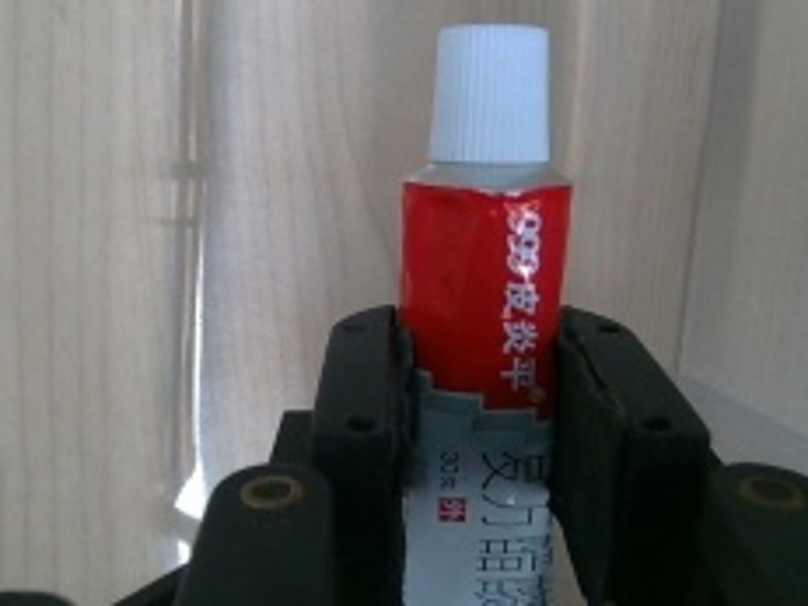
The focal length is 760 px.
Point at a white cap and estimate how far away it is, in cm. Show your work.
Location: (491, 96)
Opposite edges: (489, 26), (489, 166)
Size in the image = 166 - 26 = 140 px
Actual size ~ 1.7 cm
Depth = focal length * actual size / size in the image = 760 * 1.7 / 140 = 9.2 cm
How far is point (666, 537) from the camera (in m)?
0.08
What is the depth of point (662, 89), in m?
0.14
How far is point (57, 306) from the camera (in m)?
0.13
